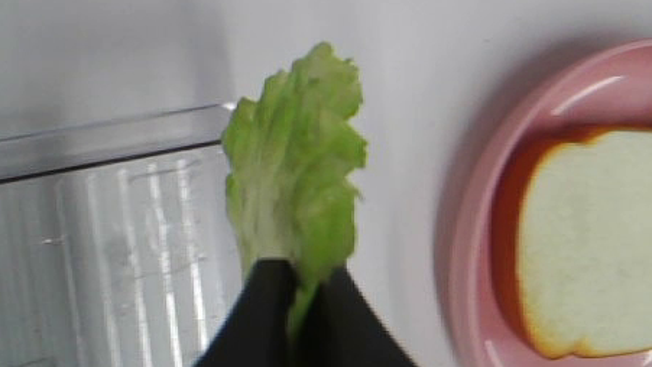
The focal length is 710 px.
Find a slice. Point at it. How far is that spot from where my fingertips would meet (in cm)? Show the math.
Where the fingertips would meet: at (292, 308), depth ≈ 12.1 cm
Slice: at (632, 236), depth ≈ 32.1 cm
Forward = object depth - fingertip depth = 32.1 - 12.1 = 20.0 cm
Right of the fingertips ≈ 15.2 cm
Down from the fingertips ≈ 2.0 cm
Total distance = sqrt(forward^2 + right^2 + down^2) = sqrt(20.0^2 + 15.2^2 + 2.0^2) = 25.2 cm
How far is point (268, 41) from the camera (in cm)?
28.6
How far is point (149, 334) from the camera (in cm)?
27.3
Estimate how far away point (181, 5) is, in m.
0.27
